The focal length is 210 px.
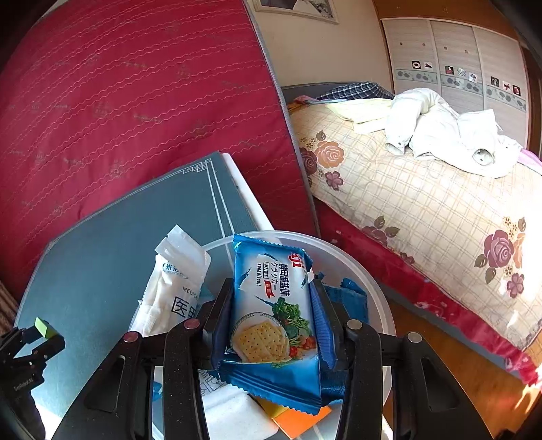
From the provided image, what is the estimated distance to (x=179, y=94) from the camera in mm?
560

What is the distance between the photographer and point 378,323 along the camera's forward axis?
122 millimetres

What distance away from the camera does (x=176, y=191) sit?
44.4 centimetres

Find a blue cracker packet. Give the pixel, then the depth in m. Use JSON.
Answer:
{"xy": [272, 298], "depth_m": 0.102}

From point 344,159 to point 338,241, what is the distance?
0.360 m

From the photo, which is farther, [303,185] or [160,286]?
[303,185]

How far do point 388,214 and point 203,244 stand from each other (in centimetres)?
66.6

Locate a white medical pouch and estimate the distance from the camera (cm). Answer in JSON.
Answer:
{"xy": [176, 281], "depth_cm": 14.2}

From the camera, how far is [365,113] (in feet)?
2.525

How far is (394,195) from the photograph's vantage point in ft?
2.192

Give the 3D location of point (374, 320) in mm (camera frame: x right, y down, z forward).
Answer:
(75, 71, 126)

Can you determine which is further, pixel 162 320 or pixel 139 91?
pixel 139 91

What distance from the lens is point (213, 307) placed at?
0.287 ft

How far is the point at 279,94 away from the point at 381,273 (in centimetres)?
80.7

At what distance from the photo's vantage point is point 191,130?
1.984ft

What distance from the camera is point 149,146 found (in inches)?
22.41

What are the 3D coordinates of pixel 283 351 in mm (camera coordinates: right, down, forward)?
(6, 60, 84)

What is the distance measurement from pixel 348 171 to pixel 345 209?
6.12 inches

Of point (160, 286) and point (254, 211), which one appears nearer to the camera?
point (160, 286)
